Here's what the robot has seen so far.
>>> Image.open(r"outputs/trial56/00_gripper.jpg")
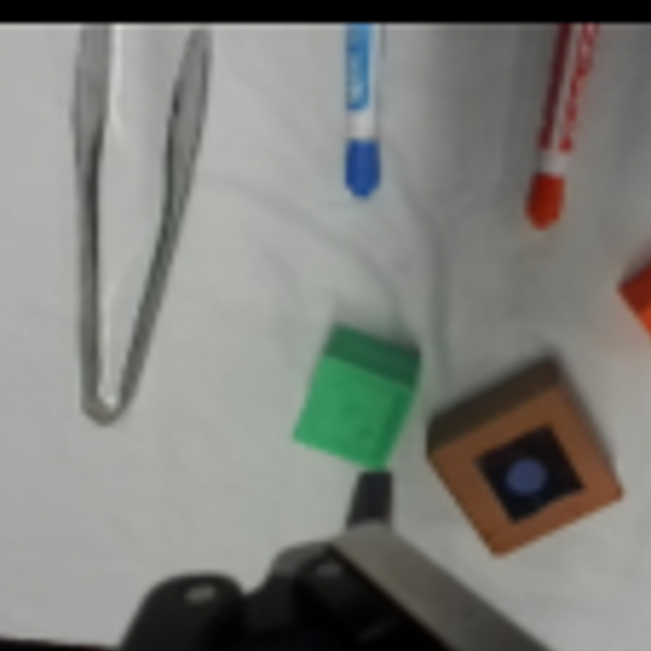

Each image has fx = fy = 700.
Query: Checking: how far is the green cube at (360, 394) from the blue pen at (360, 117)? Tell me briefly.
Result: ~6.0 inches
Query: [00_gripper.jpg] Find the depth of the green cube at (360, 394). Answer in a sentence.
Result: I'd say 16.0 inches.
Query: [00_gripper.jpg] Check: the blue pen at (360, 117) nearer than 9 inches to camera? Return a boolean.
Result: false
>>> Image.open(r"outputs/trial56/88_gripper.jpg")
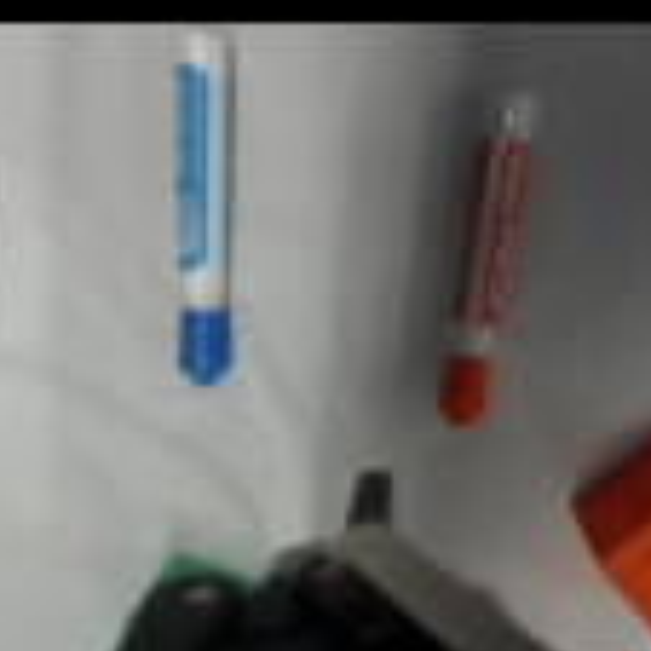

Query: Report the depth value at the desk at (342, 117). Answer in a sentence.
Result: I'd estimate 10.6 inches.
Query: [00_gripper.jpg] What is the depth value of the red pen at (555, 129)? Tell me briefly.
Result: Maybe 14.2 inches.
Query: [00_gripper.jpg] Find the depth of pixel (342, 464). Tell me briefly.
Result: About 18.1 inches.
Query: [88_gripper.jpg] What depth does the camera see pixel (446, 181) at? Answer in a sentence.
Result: The camera is 10.5 inches from pixel (446, 181).
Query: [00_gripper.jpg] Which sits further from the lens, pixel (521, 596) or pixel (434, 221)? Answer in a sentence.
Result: Pixel (521, 596) sits farther back.
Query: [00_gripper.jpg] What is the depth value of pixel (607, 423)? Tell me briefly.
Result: Maybe 16.5 inches.
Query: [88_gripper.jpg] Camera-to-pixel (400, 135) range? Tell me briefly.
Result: About 10.5 inches.
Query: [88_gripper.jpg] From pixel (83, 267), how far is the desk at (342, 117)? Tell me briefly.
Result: Approximately 4.5 inches.
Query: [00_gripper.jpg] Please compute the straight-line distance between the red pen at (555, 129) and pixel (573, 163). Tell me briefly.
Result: Estimated: 1.2 inches.
